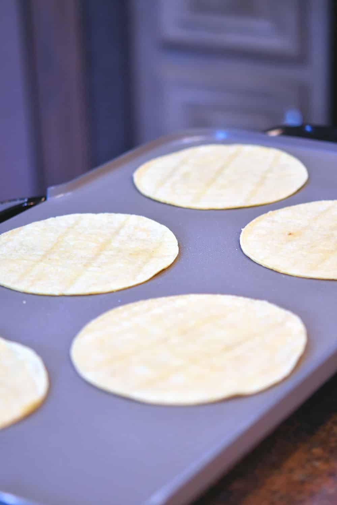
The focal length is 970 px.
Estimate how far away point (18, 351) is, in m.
0.615
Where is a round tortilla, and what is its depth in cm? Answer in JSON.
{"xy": [190, 349], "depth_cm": 61.0}
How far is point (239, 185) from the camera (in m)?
0.793
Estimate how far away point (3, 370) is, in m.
0.603
